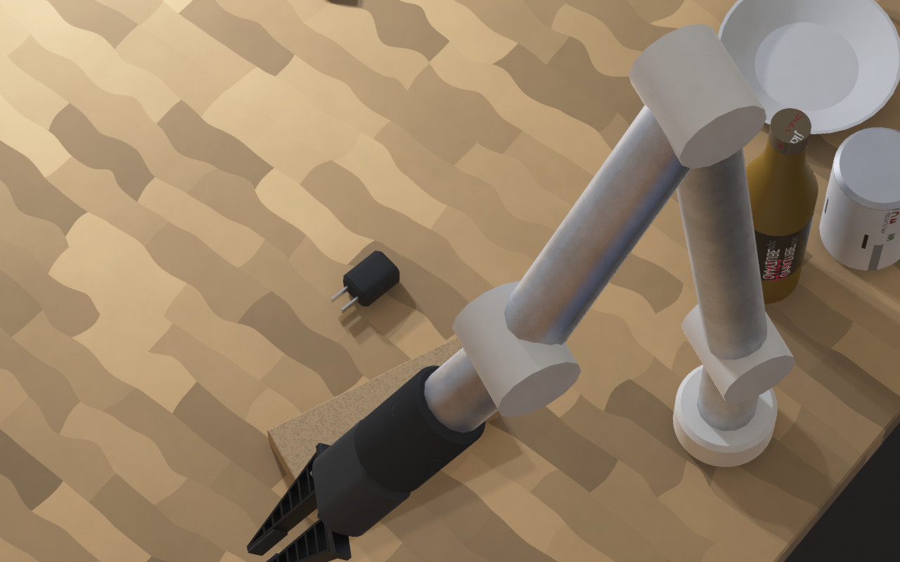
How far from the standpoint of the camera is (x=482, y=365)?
6.123 feet

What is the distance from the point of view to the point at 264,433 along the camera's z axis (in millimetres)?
2281

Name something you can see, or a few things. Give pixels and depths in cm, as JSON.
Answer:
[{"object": "can", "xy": [864, 201], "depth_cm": 224.9}, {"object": "plate", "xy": [815, 57], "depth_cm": 243.1}]

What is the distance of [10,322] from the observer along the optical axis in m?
2.33

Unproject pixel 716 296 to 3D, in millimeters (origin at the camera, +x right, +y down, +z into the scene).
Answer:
(185, 11, 2018)

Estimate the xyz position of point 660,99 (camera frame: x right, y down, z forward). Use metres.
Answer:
(0.127, -0.110, 1.764)

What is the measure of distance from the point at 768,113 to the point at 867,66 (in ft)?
0.33

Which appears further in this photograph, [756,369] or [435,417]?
[756,369]

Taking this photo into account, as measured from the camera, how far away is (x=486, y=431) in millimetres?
2281

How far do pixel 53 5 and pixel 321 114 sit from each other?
0.25m

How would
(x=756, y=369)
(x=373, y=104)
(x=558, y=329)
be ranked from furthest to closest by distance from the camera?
(x=373, y=104) > (x=756, y=369) > (x=558, y=329)

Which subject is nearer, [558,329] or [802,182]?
[558,329]

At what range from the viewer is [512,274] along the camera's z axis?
92.29 inches

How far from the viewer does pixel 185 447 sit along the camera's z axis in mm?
2276

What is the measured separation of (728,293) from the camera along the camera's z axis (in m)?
2.01

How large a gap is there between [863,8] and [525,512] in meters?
0.53

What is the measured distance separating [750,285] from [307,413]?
0.42 metres

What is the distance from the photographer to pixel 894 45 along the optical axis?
241.4cm
